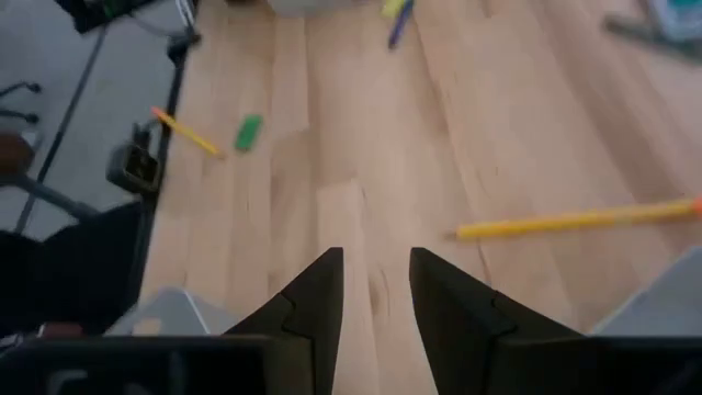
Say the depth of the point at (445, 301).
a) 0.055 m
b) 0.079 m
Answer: b
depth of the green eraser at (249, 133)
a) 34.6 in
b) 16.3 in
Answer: b
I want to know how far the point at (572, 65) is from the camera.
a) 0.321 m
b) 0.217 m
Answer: a
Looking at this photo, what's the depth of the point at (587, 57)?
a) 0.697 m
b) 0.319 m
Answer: b
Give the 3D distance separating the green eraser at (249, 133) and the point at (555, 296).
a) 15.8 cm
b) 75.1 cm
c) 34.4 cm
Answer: c
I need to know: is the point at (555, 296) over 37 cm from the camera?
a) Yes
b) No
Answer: b
